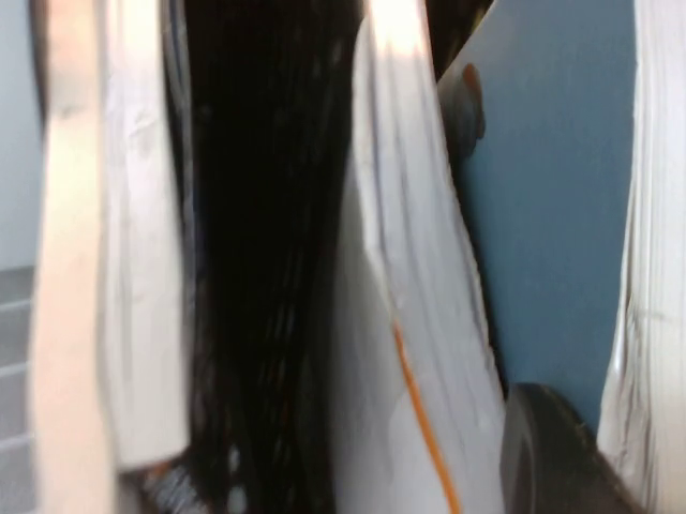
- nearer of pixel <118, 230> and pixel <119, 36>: pixel <118, 230>
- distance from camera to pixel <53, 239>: 15.8 cm
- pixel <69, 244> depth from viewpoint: 15.9 cm
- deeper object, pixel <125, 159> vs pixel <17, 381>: pixel <17, 381>
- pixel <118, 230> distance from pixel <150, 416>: 4.9 cm
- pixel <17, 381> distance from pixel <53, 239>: 28.3 cm
